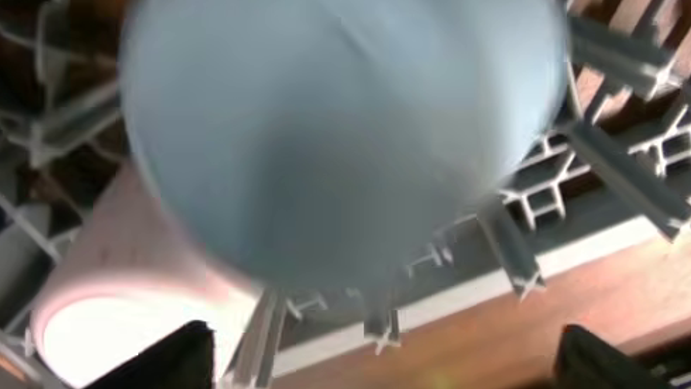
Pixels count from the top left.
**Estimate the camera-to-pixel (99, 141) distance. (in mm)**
207 mm.

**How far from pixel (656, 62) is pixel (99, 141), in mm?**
211 mm.

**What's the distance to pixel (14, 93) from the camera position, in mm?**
210 mm.

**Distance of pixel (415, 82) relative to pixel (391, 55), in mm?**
7 mm.

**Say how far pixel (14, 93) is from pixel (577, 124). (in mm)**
249 mm.

